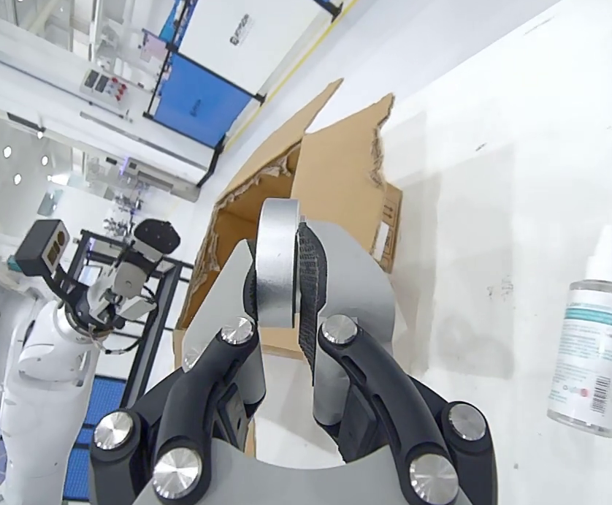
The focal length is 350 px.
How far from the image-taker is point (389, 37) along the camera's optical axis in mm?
1986

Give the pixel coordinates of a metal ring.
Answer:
[274, 227]

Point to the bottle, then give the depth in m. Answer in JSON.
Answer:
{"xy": [590, 359], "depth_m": 0.207}

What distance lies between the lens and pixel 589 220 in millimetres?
258

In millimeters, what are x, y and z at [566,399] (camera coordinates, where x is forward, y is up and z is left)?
(210, -94, -163)

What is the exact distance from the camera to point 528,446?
25.1 cm

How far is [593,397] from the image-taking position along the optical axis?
0.660 feet

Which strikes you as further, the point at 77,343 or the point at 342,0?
the point at 342,0

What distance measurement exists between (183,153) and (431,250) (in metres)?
4.938

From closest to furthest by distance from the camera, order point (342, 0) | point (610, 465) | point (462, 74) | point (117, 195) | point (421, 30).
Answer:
point (610, 465), point (462, 74), point (421, 30), point (342, 0), point (117, 195)

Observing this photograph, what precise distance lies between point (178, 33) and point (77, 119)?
151.0cm

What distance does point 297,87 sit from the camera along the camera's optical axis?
3172mm

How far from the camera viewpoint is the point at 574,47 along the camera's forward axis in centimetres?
30.5

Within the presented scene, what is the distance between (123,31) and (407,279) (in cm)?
519.4

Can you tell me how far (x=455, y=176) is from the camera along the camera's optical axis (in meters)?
0.394

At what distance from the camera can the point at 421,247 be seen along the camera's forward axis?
1.333 ft

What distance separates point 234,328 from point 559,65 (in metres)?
0.404

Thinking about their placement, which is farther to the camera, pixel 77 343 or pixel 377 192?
pixel 77 343

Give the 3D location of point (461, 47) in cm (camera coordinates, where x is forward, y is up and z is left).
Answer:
(143.0, 88.8, -66.3)
